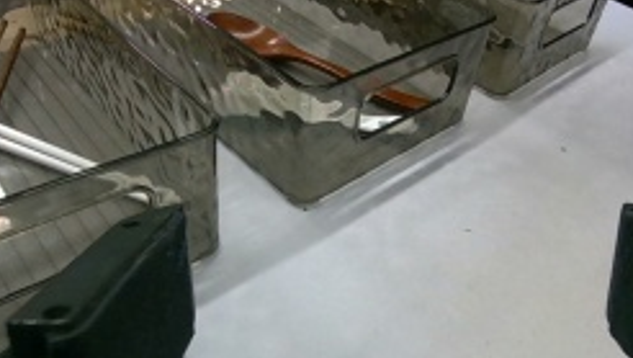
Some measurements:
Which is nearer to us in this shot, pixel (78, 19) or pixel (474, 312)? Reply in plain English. That would be pixel (474, 312).
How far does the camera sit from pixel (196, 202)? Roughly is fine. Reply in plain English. The depth is 25 cm.
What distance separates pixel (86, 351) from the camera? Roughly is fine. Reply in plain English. I'd estimate 6 cm.
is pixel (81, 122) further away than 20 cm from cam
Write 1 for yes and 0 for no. 1
